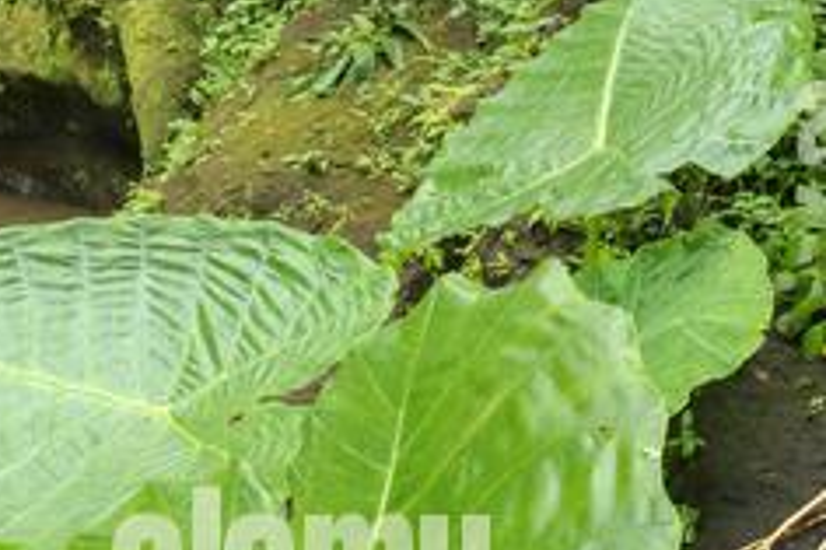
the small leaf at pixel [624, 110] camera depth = 2.44 m.
